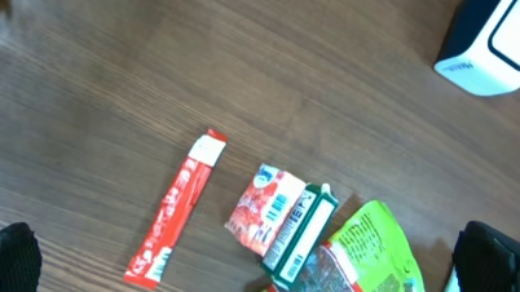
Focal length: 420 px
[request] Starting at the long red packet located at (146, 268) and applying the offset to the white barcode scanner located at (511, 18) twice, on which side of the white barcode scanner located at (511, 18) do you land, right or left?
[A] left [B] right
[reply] [B]
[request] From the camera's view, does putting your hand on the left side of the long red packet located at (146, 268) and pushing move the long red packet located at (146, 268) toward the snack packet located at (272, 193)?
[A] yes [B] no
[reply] [A]
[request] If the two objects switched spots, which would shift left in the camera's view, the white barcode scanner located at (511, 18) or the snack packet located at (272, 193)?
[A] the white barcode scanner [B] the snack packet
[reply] [A]
